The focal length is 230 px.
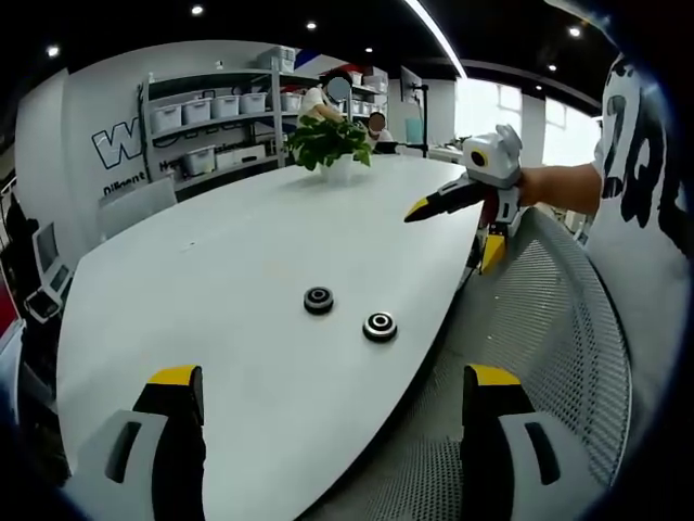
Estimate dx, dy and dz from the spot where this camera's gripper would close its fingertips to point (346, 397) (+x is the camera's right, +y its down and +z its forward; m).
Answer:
(0.001, 0.084, 0.101)

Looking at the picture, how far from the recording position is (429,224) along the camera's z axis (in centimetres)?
56.9

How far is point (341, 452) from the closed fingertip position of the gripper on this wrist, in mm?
130

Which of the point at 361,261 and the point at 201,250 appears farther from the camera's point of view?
the point at 201,250

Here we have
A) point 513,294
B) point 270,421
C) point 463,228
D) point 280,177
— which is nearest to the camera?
point 270,421

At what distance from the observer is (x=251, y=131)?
250.4cm

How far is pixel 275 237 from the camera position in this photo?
1.743ft

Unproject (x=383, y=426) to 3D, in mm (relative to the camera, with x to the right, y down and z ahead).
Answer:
(42, 165, 190)

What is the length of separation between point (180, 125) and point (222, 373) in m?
2.298

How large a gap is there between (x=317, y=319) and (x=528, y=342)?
26.6cm

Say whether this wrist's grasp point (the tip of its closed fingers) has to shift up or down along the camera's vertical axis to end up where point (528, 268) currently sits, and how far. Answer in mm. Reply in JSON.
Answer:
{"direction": "up", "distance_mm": 54}

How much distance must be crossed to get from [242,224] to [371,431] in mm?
609

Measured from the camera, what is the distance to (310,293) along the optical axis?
0.330m

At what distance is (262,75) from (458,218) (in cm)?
275.4

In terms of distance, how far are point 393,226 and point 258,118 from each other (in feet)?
8.622

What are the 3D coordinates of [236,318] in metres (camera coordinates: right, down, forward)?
(-0.159, 0.081, 0.315)

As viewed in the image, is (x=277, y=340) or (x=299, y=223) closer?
(x=277, y=340)

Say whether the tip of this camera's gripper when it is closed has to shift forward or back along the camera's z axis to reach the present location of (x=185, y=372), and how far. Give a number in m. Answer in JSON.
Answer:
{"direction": "back", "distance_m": 0.038}

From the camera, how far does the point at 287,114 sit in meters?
2.303

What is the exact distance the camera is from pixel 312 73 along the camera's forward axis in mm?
2760

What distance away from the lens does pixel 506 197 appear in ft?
0.823

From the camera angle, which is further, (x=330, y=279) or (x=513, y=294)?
(x=330, y=279)

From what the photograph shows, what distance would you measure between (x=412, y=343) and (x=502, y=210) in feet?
0.732

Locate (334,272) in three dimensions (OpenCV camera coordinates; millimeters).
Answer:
(-13, 14, 403)

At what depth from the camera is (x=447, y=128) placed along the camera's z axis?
4180 mm

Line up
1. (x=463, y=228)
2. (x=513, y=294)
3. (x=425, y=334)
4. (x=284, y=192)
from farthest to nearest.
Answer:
(x=284, y=192) > (x=463, y=228) > (x=425, y=334) > (x=513, y=294)

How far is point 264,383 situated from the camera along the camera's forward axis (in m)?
0.229
